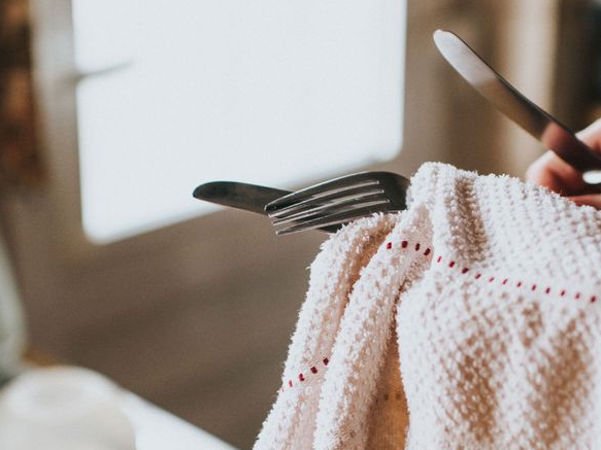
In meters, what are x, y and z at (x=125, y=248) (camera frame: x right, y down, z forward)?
(-0.27, 0.04, 1.67)

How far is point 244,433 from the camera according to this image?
2.01 metres

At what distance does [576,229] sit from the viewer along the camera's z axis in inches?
18.1

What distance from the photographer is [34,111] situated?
1361 mm

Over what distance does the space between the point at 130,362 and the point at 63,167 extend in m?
0.36

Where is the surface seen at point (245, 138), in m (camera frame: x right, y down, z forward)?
(-0.09, -0.15, 1.84)

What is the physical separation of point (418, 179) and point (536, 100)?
164 centimetres

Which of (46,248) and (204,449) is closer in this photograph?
(204,449)

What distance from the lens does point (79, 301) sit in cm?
164

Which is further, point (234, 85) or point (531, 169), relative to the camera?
point (234, 85)

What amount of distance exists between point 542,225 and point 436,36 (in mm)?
163

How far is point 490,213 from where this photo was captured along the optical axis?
49 centimetres

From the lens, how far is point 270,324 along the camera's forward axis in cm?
196

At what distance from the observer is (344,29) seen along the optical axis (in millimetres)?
1950

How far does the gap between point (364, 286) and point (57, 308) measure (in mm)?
1186

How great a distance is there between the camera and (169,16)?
167cm

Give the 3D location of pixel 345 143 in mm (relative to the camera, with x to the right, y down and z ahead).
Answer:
(85, -152, 2024)

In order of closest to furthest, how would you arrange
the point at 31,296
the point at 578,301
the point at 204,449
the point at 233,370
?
the point at 578,301 → the point at 204,449 → the point at 31,296 → the point at 233,370

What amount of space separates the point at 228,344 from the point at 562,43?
2.82 ft

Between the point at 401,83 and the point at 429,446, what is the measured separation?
5.29 feet

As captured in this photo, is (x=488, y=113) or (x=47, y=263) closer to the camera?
(x=47, y=263)

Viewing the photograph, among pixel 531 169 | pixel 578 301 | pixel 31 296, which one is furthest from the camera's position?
pixel 31 296

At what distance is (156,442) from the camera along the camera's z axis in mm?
1080
